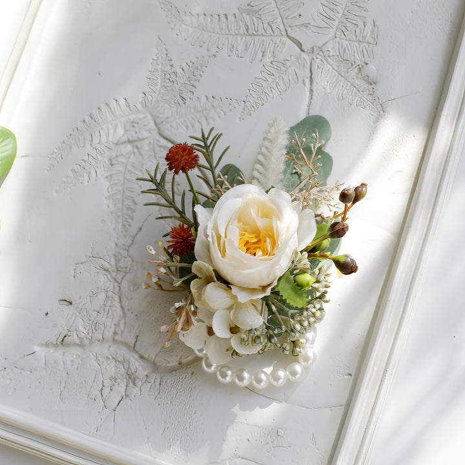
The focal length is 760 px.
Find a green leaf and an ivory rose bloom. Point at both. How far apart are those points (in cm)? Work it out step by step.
Green leaf: at (310, 139), depth ≈ 43.8 cm
Ivory rose bloom: at (252, 237), depth ≈ 37.6 cm
Gap across the image ≈ 6.6 cm
Depth gap = 43.8 − 37.6 = 6.2 cm
Distance = √(gap across the image² + depth gap²) = √(6.6² + 6.2²) = 9.1 cm
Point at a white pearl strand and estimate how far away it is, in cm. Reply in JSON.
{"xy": [263, 375], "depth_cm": 41.2}
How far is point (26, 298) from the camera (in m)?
0.44
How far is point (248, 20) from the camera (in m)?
0.47
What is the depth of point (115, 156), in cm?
46.0
